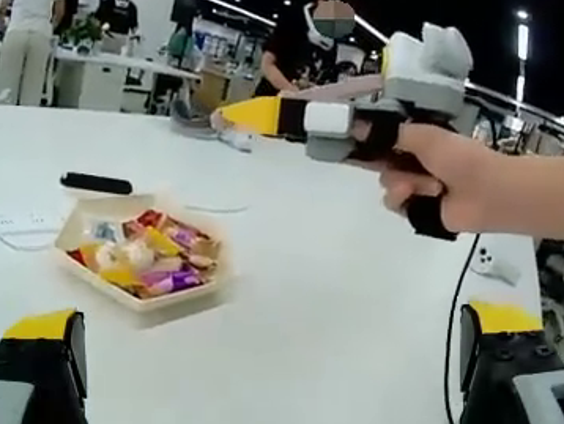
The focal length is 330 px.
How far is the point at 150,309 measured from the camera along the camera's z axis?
282 mm

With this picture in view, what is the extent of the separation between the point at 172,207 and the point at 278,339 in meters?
0.23

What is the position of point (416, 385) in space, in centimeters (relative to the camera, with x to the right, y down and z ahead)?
(14.2, 18.9, 30.1)

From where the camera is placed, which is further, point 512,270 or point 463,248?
point 463,248

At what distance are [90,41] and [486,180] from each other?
3151 mm

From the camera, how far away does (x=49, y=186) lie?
41.7 centimetres

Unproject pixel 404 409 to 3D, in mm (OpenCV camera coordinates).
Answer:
(118, 196, 269)

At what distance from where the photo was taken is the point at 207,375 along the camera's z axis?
25.6 centimetres

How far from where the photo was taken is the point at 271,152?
3.370 feet

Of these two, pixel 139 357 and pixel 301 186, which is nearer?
pixel 139 357

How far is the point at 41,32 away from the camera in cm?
149.5

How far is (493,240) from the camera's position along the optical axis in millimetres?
852

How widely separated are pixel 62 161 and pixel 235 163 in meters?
0.42

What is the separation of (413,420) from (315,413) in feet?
0.33

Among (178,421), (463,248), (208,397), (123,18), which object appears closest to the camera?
(178,421)

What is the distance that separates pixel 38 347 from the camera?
7.2 cm

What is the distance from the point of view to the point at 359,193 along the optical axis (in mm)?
890

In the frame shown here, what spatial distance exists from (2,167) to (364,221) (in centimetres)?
70.5

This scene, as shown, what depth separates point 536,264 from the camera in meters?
0.75

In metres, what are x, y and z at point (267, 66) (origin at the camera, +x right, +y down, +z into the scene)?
(-0.068, -0.686, 1.479)

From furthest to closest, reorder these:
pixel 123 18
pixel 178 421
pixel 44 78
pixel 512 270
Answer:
pixel 123 18 > pixel 44 78 > pixel 512 270 > pixel 178 421

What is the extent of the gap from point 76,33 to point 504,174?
3.28m

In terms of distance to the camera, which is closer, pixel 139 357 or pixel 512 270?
pixel 139 357
